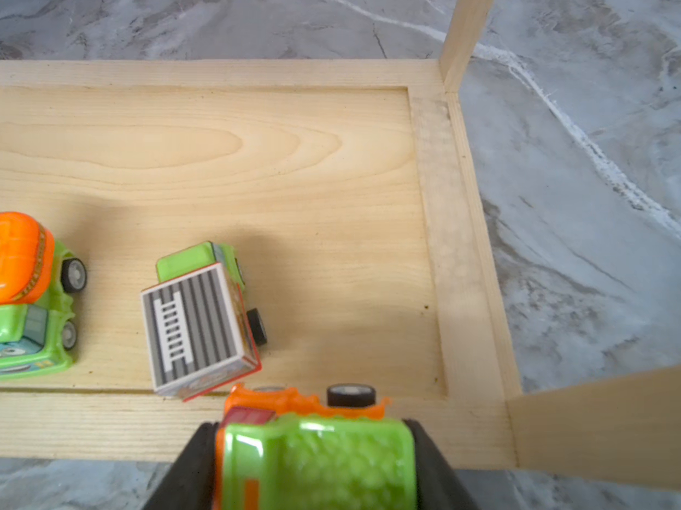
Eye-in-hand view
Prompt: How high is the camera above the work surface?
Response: 0.162 m

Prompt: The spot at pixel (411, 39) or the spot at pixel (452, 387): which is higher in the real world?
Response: the spot at pixel (452, 387)

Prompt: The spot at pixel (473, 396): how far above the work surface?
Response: 0.022 m

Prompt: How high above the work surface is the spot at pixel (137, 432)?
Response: 0.022 m

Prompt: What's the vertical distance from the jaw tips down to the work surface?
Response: 0.054 m

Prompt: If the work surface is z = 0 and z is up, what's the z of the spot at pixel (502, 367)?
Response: 0.022 m

